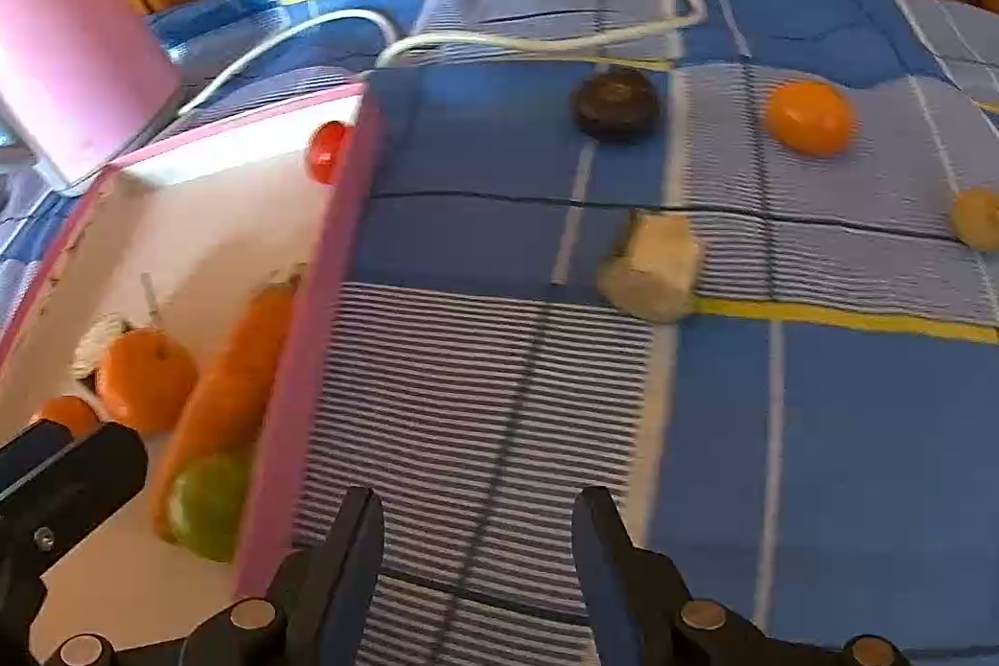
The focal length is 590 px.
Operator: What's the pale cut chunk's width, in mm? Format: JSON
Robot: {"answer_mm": 27}
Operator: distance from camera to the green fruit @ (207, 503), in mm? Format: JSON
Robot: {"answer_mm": 149}
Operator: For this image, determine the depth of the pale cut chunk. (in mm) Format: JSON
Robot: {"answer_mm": 170}
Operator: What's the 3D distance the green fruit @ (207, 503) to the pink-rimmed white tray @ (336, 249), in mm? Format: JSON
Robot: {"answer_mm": 108}
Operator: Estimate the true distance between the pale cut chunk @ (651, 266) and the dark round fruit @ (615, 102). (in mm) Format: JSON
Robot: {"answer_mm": 105}
